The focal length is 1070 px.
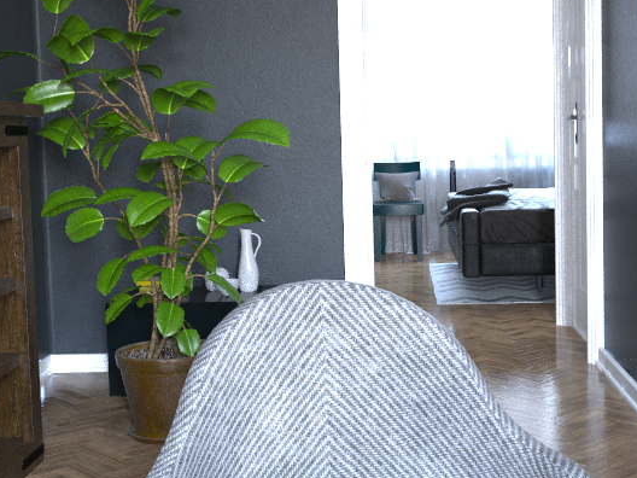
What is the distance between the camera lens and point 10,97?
449cm

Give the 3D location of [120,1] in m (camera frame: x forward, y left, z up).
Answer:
(4.76, 0.88, 1.06)

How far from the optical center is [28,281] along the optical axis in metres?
3.45

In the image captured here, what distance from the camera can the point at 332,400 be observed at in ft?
5.54

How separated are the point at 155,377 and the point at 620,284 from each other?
1918 mm

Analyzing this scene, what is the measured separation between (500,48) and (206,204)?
498cm

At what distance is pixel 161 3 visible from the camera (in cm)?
475

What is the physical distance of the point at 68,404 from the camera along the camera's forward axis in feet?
14.1

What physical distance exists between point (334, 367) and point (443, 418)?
187mm

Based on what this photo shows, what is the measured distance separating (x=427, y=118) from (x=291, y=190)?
4573 mm

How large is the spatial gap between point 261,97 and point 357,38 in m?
0.50

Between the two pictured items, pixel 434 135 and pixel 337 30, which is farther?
pixel 434 135

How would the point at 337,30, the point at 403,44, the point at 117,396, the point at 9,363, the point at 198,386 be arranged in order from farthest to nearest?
1. the point at 403,44
2. the point at 337,30
3. the point at 117,396
4. the point at 9,363
5. the point at 198,386

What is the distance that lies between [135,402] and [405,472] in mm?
2184

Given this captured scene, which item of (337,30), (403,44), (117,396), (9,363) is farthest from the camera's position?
(403,44)

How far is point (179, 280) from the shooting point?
3.66 metres

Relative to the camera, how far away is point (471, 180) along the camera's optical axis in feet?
30.1

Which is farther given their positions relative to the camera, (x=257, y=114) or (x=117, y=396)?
(x=257, y=114)

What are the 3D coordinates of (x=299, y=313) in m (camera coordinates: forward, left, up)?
(1.69, 0.03, -0.12)

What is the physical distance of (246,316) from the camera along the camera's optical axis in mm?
1647

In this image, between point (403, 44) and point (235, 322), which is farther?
point (403, 44)

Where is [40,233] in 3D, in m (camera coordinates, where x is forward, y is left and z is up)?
(4.83, 1.25, 0.02)

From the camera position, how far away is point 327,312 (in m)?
1.70
